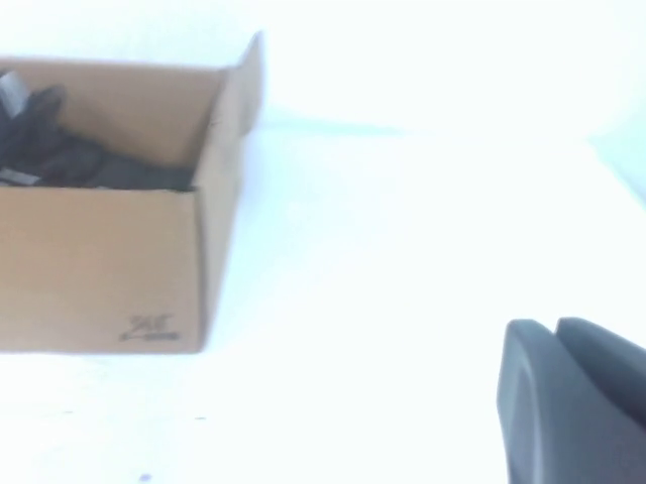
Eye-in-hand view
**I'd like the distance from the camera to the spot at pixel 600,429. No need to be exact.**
0.06 m

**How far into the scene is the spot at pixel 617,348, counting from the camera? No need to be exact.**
0.10 m

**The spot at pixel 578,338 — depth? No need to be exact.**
0.10 m

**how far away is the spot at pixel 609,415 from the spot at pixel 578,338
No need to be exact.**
0.04 m

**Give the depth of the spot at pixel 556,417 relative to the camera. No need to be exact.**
0.07 m

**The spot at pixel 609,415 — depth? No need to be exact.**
0.07 m

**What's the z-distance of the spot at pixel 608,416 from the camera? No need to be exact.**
0.07 m

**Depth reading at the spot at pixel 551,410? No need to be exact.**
0.07 m

